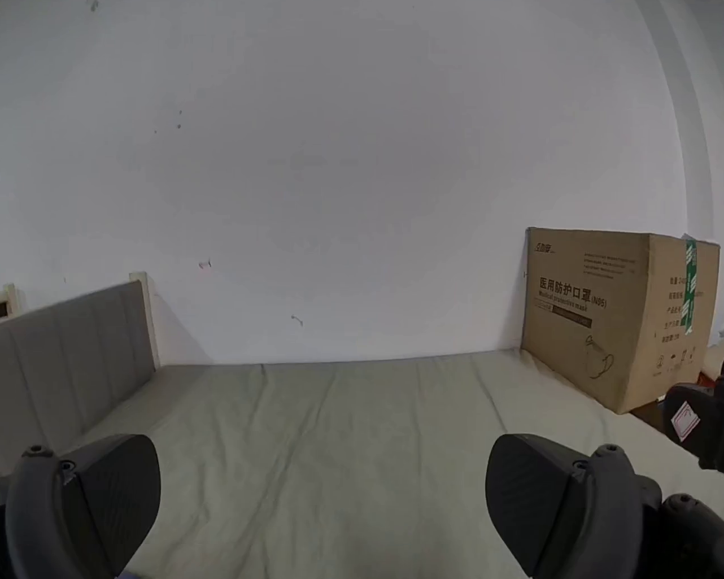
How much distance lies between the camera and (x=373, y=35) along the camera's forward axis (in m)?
0.999

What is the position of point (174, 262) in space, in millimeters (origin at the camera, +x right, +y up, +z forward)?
(-693, 103, 1051)

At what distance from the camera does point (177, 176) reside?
1002mm

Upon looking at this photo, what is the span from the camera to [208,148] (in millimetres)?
1002

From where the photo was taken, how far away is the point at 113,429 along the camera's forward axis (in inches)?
24.42

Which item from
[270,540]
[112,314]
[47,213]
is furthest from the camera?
[47,213]

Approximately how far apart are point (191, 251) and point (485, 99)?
128.4 cm

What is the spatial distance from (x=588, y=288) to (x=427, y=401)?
618 millimetres

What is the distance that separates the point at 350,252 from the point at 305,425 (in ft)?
2.014

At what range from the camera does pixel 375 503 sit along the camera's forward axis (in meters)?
0.494

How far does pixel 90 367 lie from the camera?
657mm

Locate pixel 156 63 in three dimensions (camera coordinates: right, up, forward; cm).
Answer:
(-79.7, 93.3, 90.4)

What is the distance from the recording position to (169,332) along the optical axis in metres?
1.089

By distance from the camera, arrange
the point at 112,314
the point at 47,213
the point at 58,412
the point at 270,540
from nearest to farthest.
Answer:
the point at 270,540 → the point at 58,412 → the point at 112,314 → the point at 47,213

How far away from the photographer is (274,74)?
38.84 inches

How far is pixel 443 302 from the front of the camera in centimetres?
120.0

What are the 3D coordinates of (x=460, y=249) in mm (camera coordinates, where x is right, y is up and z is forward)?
(373, 150, 1177)

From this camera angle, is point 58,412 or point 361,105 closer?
point 58,412

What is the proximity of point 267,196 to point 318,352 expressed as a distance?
595 mm

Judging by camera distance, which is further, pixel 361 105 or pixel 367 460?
pixel 361 105

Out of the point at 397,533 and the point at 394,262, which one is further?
the point at 394,262

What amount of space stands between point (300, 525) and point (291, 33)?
1.489 meters

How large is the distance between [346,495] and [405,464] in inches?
5.89
